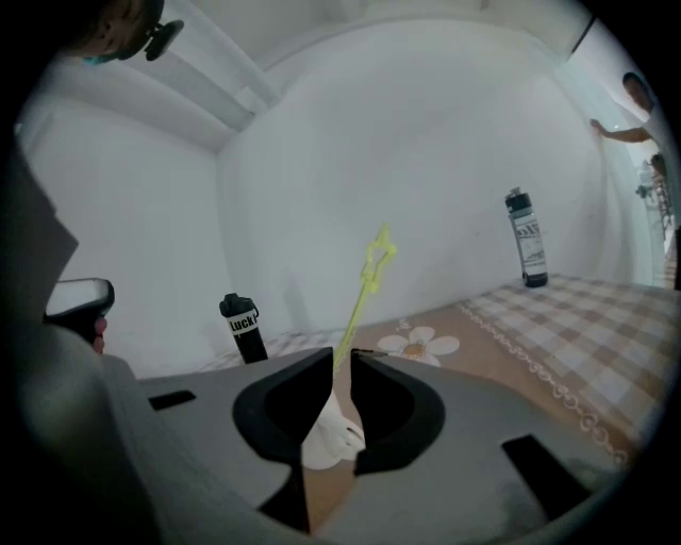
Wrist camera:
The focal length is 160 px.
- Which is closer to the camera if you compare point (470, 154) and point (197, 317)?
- Point (470, 154)
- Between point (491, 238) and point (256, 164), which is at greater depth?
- Point (256, 164)
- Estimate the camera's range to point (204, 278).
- 60.0 cm
